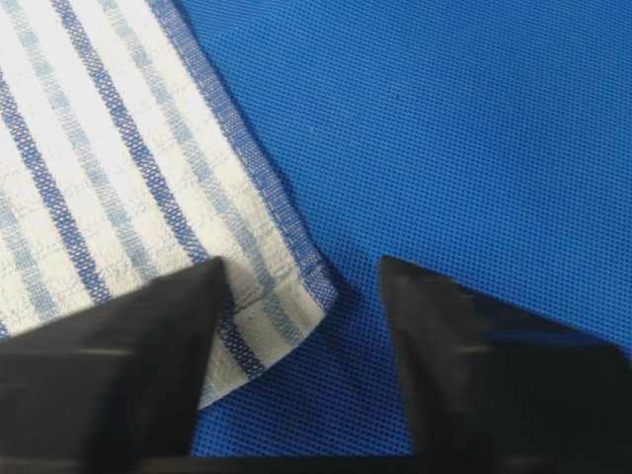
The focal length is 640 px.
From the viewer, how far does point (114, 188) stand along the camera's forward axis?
0.16 m

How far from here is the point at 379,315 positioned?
165mm

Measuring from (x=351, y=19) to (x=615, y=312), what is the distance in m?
0.11

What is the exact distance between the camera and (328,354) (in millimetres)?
157

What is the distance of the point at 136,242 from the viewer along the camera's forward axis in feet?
0.51

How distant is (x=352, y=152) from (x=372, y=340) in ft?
0.16

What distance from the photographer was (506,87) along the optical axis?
0.18 meters

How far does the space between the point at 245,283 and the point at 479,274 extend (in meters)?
0.06

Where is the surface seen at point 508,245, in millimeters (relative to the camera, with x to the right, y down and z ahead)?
(51, 0, 167)

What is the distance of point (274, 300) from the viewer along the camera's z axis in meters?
0.15

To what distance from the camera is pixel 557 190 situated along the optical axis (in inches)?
6.76

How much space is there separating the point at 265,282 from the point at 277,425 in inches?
1.34

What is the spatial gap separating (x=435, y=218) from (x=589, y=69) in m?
0.07

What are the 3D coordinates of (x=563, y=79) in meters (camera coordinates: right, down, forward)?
(0.071, -0.047, 0.182)

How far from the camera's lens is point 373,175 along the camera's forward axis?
0.17 meters

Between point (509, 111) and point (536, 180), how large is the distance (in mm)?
21

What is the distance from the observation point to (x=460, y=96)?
0.585ft

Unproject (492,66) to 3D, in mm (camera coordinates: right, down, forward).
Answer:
(51, -51, 182)
